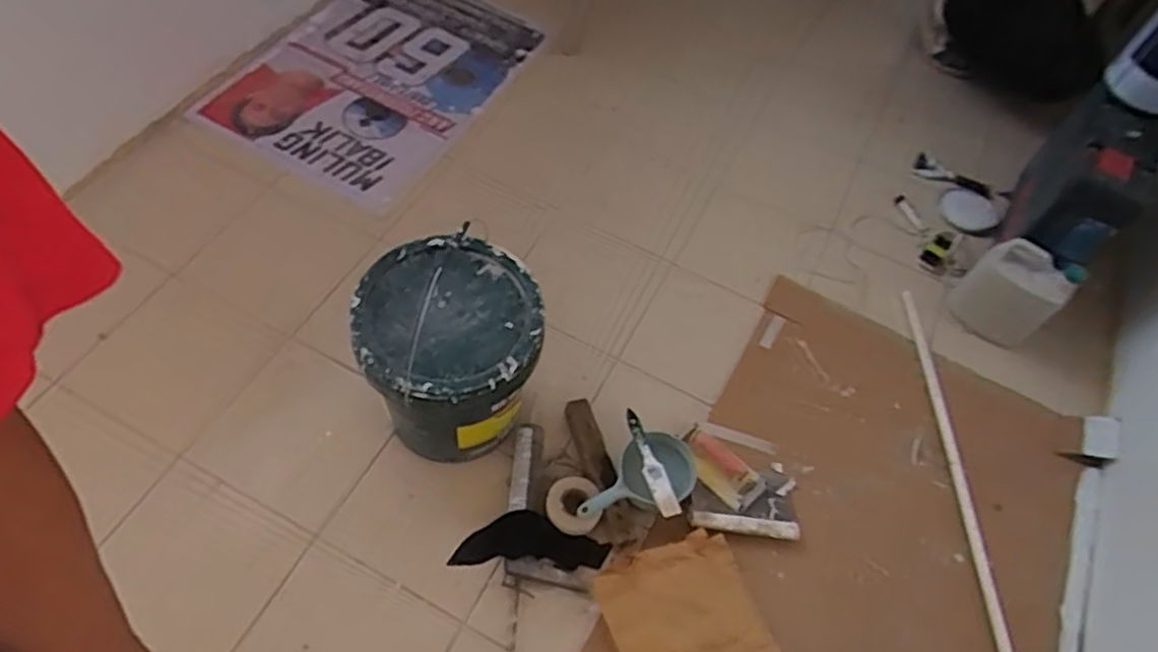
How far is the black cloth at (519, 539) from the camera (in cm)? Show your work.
Opposite edges: (460, 543), (612, 549)
Real size parallel to the image plane ≈ 27.4 cm
Apparent size = √((612 - 460)² + (549 - 543)²) = 152 px
Focal length ≈ 730 px
Distance from the camera = focal length × real size / apparent size = 730 × 27.4 / 152 = 131.6 cm
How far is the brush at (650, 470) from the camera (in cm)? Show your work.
Opposite edges: (626, 409), (672, 517)
Real size parallel to the image plane ≈ 21.5 cm
Apparent size = √((672 - 626)² + (517 - 409)²) = 117 px
Distance from the camera = focal length × real size / apparent size = 730 × 21.5 / 117 = 134.1 cm
